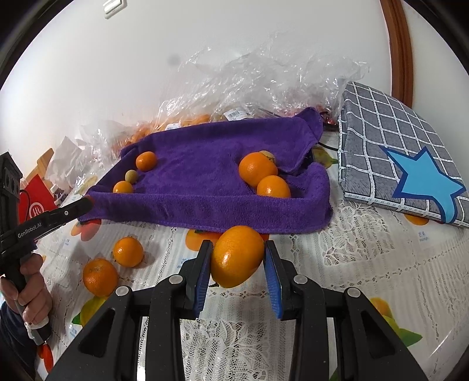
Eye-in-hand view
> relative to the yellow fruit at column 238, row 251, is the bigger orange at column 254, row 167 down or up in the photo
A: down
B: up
B
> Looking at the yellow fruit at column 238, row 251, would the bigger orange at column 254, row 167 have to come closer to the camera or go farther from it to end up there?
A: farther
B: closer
B
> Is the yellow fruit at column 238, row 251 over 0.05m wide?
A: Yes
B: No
B
